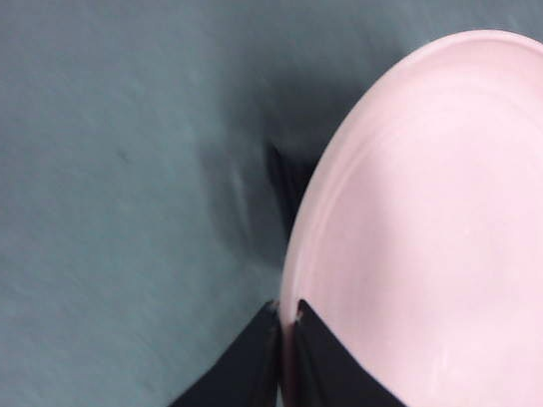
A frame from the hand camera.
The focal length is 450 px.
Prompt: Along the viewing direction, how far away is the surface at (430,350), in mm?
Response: 158 mm

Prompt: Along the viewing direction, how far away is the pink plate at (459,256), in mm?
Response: 166 mm

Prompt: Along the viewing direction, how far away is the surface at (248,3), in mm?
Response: 556 mm

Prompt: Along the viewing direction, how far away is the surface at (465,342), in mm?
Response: 165 mm

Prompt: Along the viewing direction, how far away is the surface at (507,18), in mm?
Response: 538 mm

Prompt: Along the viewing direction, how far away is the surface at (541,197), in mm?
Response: 188 mm

